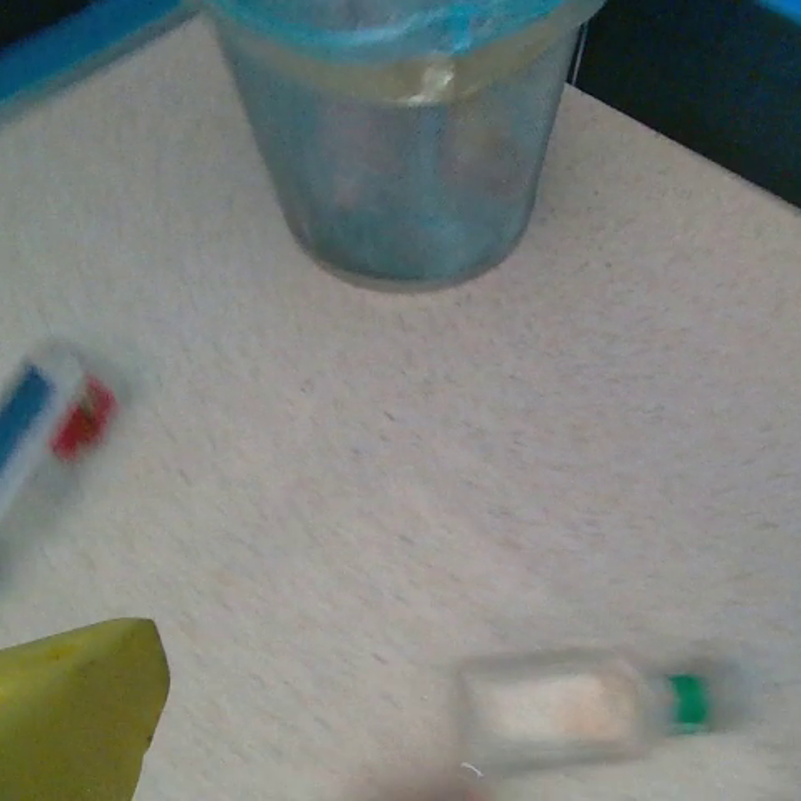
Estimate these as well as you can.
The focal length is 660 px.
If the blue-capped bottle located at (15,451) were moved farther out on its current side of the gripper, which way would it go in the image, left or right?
left
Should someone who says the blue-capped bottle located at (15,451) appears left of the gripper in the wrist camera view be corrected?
no
